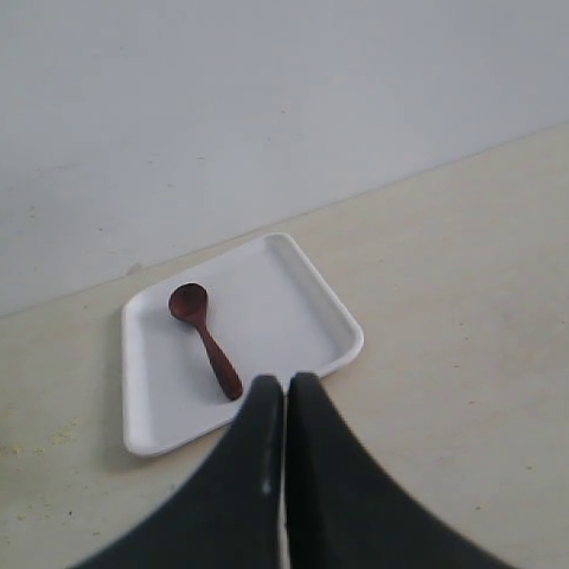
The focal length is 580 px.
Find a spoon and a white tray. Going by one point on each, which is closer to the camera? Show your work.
Spoon: at (189, 301), depth ≈ 57.2 cm
White tray: at (279, 320), depth ≈ 51.7 cm
Depths: 51.7 < 57.2
Answer: white tray
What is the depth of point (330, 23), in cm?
57.9
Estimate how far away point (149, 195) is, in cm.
66.5
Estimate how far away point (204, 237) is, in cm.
69.7
